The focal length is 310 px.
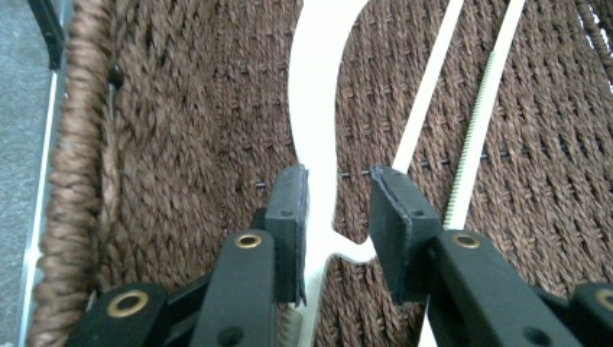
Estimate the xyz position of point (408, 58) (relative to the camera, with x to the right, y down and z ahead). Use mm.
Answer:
(67, -75, 205)

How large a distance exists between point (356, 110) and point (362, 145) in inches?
0.91

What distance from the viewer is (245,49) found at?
204 millimetres

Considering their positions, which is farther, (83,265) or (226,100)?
(226,100)

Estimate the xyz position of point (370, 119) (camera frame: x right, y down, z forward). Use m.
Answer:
(0.039, -0.033, 0.192)

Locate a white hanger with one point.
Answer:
(315, 123)

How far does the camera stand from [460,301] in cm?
5.8

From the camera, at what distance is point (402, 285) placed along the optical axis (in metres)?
0.078

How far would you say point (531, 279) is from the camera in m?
0.165

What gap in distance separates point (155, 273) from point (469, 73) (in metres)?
0.209

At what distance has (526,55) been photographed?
206 mm

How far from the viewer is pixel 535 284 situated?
16.4 cm

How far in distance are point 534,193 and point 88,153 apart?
21.0 cm

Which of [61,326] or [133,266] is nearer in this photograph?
[61,326]

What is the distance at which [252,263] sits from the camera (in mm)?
63

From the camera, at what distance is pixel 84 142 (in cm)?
6.4

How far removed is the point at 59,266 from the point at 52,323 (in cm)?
1.0

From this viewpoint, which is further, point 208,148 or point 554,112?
point 554,112
